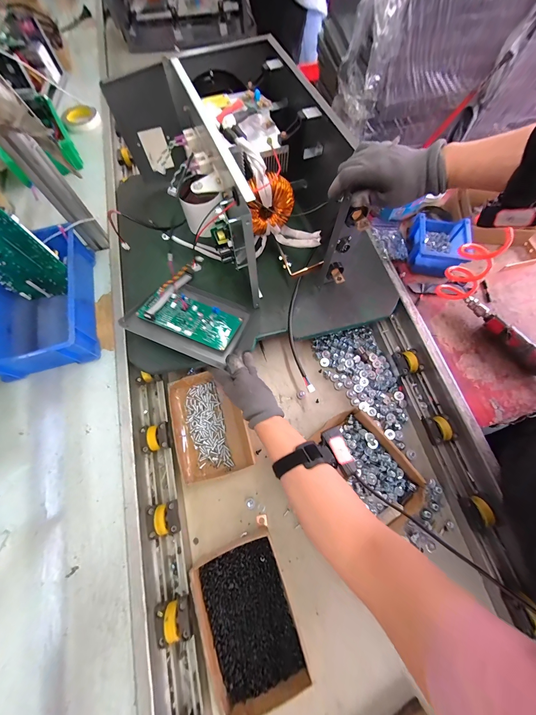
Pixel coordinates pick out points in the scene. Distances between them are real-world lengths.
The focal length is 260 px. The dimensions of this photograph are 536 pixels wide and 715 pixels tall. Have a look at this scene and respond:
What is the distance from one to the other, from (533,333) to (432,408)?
0.957ft

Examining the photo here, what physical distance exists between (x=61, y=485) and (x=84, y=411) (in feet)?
0.43

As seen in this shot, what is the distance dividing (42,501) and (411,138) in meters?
1.15

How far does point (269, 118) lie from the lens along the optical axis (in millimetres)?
474

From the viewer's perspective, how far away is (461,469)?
1.640 ft

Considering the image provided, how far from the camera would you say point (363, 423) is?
540mm

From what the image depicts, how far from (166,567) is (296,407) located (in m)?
0.38

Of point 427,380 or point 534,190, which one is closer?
point 534,190

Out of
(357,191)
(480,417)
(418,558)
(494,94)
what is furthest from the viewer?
(494,94)

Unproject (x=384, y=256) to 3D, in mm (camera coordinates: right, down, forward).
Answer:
(280, -242, 614)

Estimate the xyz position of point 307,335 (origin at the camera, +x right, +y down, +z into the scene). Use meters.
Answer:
(0.084, -0.046, 0.546)

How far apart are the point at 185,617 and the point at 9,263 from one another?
0.70 metres

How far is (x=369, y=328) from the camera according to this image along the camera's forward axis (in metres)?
0.63

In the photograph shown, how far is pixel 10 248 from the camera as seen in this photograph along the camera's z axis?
17.90 inches

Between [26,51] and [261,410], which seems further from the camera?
[26,51]

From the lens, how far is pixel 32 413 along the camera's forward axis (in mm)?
505

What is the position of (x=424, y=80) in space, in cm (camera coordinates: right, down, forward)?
(31.9, -56.4, 52.2)

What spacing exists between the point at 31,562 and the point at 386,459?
2.135ft

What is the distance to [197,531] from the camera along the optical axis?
49.8cm

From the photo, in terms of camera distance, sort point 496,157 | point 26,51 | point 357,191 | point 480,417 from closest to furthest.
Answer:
point 496,157 → point 357,191 → point 480,417 → point 26,51

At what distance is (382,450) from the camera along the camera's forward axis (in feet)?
1.73

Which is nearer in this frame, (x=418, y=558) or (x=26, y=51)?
(x=418, y=558)

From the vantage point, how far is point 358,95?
1.828 ft
